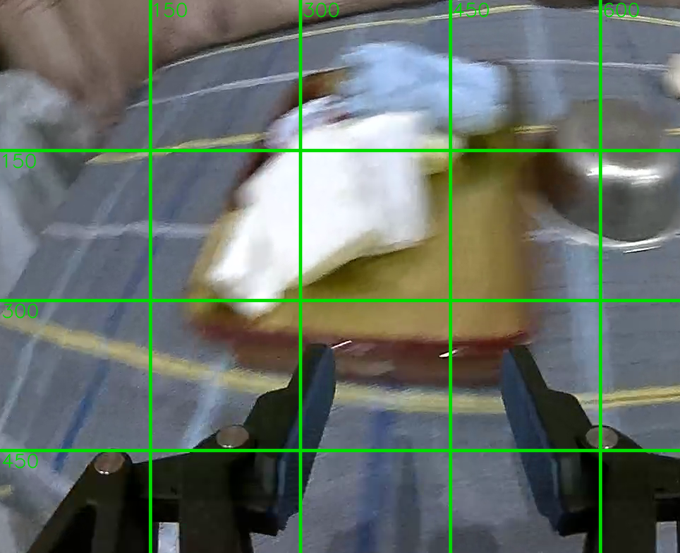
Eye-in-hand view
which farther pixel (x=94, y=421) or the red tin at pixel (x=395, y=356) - pixel (x=94, y=421)
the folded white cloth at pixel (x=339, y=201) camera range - 8.7 inches
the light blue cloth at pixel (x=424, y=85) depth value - 10.0 inches
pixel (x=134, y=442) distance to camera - 9.2 inches
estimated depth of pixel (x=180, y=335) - 10.7 inches
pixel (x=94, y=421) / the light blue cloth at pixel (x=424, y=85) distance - 12.3 inches
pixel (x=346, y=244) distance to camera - 8.6 inches
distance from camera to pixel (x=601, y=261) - 8.6 inches
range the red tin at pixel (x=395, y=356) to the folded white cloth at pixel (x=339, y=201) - 3.3 inches
